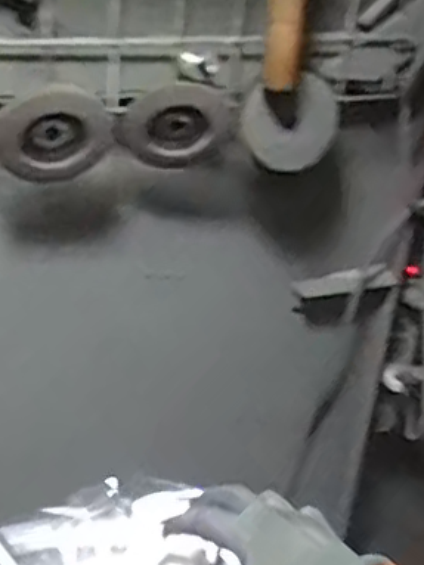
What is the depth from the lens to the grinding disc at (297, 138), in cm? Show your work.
Edges: (303, 72), (303, 170)
Physical span across the view ≈ 8.8 cm
Span in pixels = 170 - 72 = 98 px
Focal length ≈ 840 px
Depth = focal length × physical span / span in pixels = 840 × 8.8 / 98 = 75.4 cm
